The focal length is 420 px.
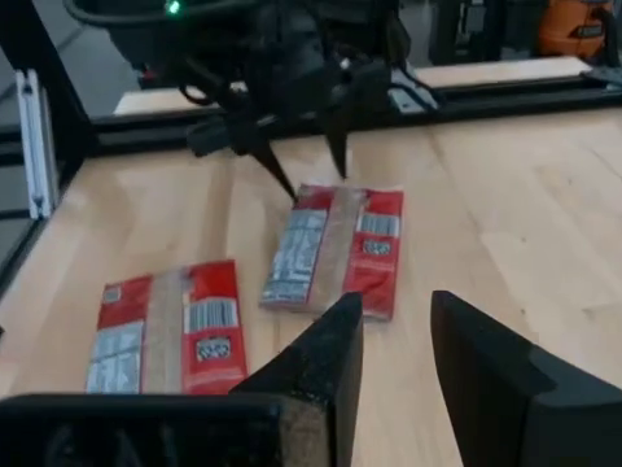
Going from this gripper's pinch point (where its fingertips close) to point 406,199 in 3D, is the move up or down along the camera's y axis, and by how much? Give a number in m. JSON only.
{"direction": "up", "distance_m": 0.054}

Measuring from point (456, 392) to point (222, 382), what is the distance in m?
0.23

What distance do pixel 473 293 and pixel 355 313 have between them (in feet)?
0.88

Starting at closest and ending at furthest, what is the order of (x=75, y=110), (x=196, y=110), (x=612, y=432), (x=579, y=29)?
(x=612, y=432), (x=75, y=110), (x=196, y=110), (x=579, y=29)

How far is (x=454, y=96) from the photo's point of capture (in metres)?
0.55

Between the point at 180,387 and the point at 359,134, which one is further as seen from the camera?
the point at 359,134

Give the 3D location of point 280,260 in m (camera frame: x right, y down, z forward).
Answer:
(-0.025, 0.023, 0.371)

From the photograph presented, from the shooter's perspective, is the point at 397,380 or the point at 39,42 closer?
the point at 397,380

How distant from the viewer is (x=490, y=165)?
454mm

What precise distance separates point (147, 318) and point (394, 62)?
1.226 feet

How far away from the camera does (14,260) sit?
0.41m

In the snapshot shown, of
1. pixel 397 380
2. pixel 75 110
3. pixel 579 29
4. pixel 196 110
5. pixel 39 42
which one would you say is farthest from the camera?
pixel 579 29

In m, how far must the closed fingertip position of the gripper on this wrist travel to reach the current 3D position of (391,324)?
0.21

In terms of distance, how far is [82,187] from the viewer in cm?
49.3

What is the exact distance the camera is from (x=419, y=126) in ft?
1.74

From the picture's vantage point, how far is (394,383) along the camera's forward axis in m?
0.28

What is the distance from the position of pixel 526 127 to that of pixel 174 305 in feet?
1.50

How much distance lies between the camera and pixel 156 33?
288 millimetres

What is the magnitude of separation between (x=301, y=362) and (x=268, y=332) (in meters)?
0.26

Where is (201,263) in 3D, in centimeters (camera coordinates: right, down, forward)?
(-9.0, 2.6, 36.4)

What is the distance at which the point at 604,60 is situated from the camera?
2.33 m

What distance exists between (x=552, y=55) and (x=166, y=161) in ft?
9.28

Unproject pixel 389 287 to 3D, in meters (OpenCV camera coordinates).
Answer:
(0.063, 0.043, 0.331)

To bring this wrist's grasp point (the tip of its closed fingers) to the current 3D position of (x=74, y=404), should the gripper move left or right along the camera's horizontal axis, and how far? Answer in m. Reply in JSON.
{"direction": "left", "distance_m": 0.042}

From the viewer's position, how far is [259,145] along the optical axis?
0.36 m

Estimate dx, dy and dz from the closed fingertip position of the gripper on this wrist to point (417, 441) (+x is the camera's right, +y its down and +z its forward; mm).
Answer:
(43, 107, 141)

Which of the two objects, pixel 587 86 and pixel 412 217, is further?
pixel 587 86
